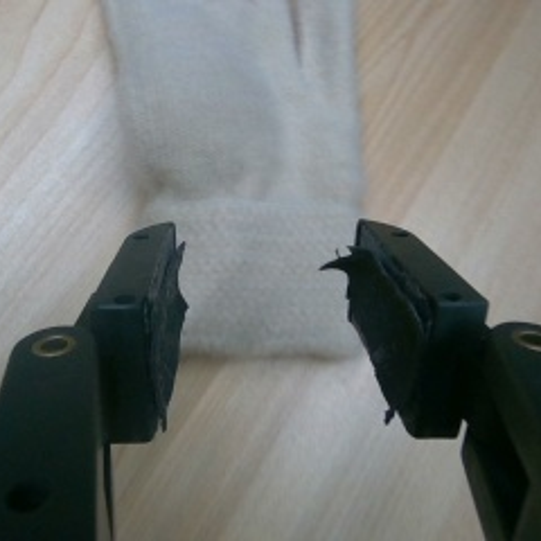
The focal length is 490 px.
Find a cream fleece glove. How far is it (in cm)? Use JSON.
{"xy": [246, 197], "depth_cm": 16.3}
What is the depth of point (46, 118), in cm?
17.7
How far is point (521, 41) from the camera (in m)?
0.219
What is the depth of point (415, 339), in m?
0.082
